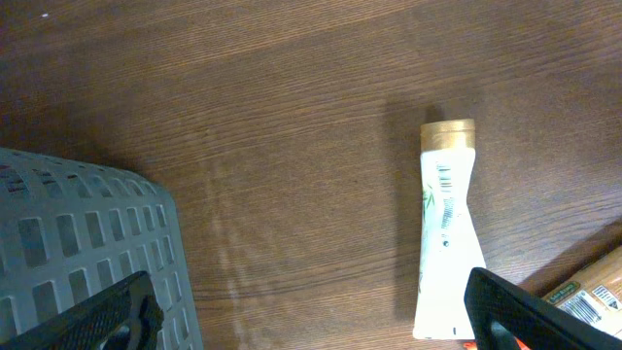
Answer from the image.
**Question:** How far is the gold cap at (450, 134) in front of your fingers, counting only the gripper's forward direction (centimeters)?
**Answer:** To be level with the gold cap at (450, 134), the gripper must still advance 20.8 cm.

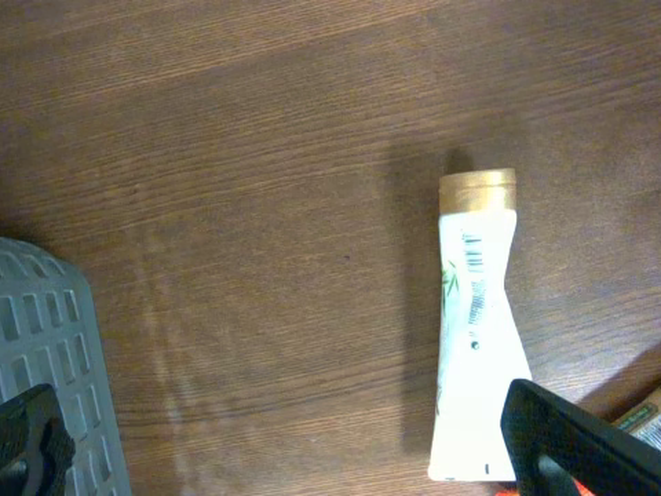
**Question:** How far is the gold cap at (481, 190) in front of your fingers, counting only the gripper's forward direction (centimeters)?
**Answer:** To be level with the gold cap at (481, 190), the gripper must still advance 20.8 cm.

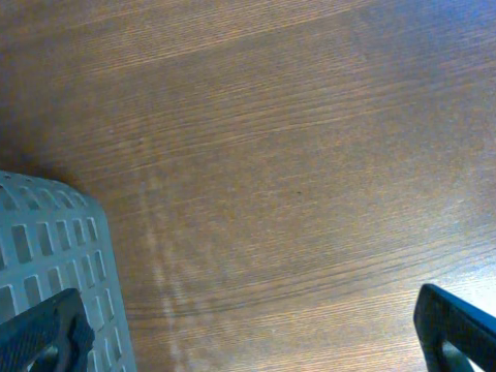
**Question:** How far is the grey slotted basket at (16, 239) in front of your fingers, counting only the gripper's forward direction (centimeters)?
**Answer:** To be level with the grey slotted basket at (16, 239), the gripper must still advance 10.6 cm.

